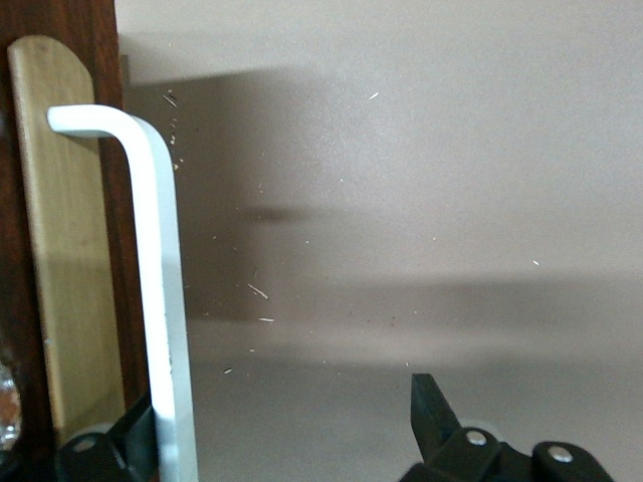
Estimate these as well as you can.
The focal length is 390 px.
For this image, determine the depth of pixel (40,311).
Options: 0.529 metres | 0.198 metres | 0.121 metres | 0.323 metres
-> 0.121 metres
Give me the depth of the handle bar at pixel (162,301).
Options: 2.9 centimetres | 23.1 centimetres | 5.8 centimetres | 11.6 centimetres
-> 11.6 centimetres
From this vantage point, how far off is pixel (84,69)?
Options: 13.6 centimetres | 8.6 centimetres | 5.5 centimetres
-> 13.6 centimetres
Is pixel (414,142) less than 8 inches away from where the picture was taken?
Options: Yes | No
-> No
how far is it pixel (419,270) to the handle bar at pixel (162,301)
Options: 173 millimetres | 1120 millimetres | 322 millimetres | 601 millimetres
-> 173 millimetres
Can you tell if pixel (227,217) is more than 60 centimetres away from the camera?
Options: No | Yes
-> No
